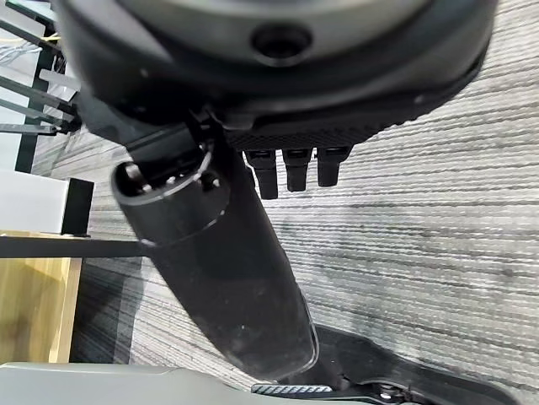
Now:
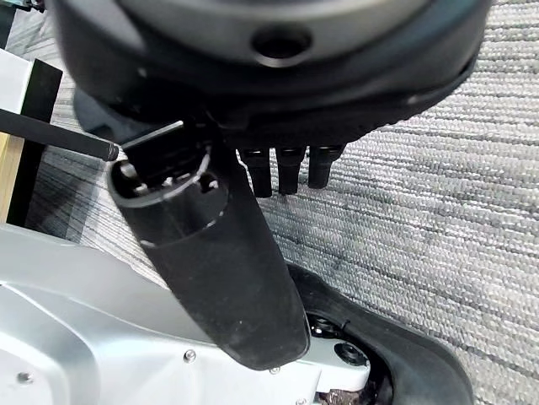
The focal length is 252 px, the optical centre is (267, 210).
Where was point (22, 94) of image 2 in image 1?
[61, 211]
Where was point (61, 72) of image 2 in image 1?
[92, 183]
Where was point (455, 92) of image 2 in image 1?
[441, 166]
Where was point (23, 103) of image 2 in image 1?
[63, 220]
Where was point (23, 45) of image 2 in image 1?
[50, 161]
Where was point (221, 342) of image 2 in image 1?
on the gripper
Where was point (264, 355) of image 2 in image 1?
on the gripper
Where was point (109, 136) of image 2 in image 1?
on the gripper
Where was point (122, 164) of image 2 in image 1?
on the gripper
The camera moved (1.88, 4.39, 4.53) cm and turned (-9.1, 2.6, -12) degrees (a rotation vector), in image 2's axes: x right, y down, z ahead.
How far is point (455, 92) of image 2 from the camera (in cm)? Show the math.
Same point in image 1: (441, 166)
Lens distortion: small
Without the rotation = (441, 166) rotated by (9.1, -2.6, 12) degrees = (439, 162)
Parallax in y = 162 − 92 = 70 px
Pixels from centre = 162 − 210 = -48 px
Depth = (focal length × move down − pixels from centre × move ahead) ÷ parallax = (252 × 4.39 − (-48) × 4.53) ÷ 70 = (1106.28 − (-217.44)) ÷ 70 = 1323.72 ÷ 70 = 18.9 cm
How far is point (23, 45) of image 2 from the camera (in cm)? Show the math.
Same point in image 1: (50, 161)
Lens distortion: too large to triangulate
Estimated depth ≈ 78.9 cm
